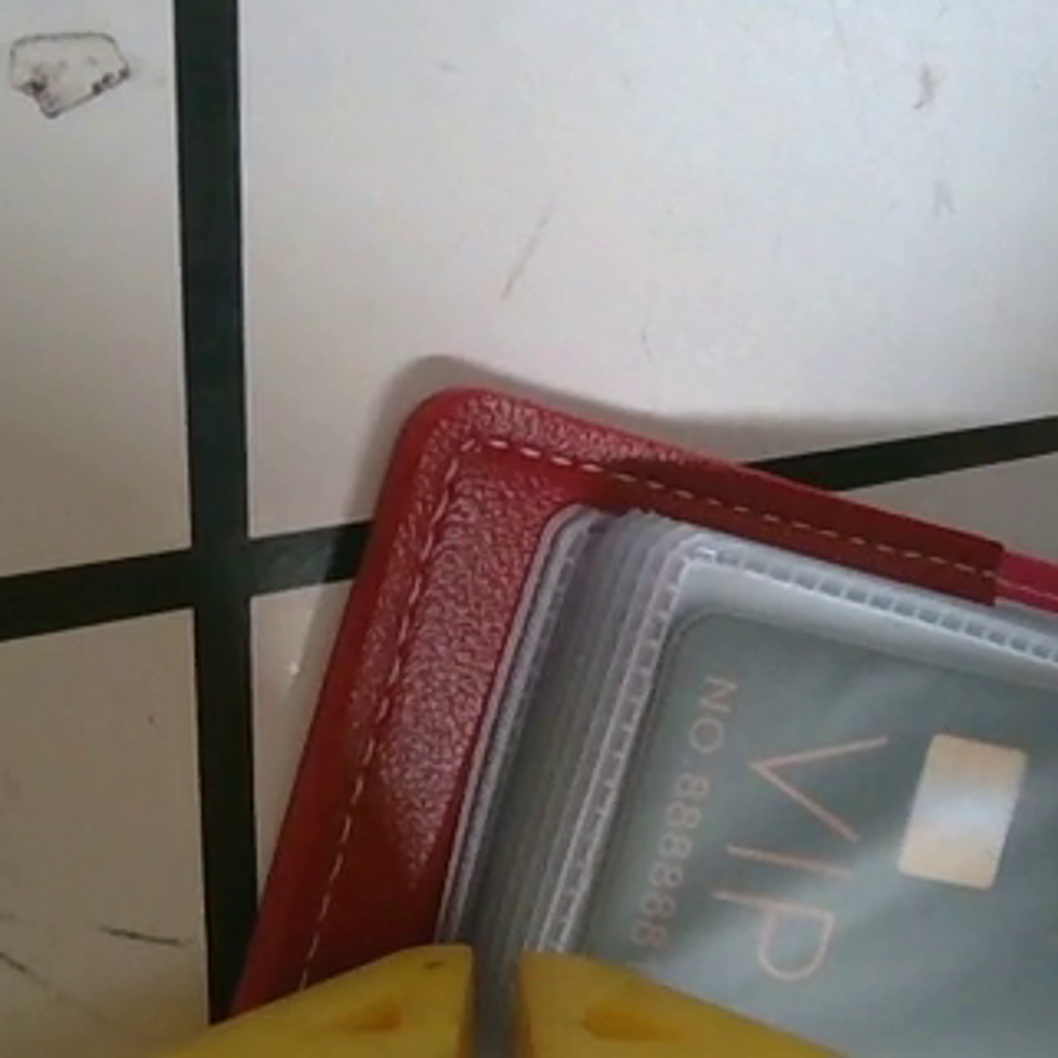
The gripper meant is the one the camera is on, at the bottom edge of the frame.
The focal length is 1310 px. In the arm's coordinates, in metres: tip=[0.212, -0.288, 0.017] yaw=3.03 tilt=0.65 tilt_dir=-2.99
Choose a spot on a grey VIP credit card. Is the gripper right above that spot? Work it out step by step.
Grey VIP credit card: pixel (970, 878)
Going straight down, the gripper lands at: (421, 946)
Error right in the image ≈ 0.037 m
Error up in the image ≈ 0.004 m
Image right, in the arm's axes = (cos(yaw), sin(yaw)) = (cos(3.03), sin(3.03)) = (-0.994, 0.111)
Image up, in the arm's axes = (-sin(yaw), cos(yaw)) = (-0.111, -0.994)
Move = error right * image right + error up * image up = 0.037 * (-0.994, 0.111) + 0.004 * (-0.111, -0.994) = (-0.037, 0.000) m
New position = tip + move = (0.212, -0.288) + (-0.037, 0.000) = (0.175, -0.288) m
Distance to move = sqrt((-0.037)^2 + 0.000^2) = 0.037 m
Lined up (within 0.02 m)? 0.037 >= 0.02, so no
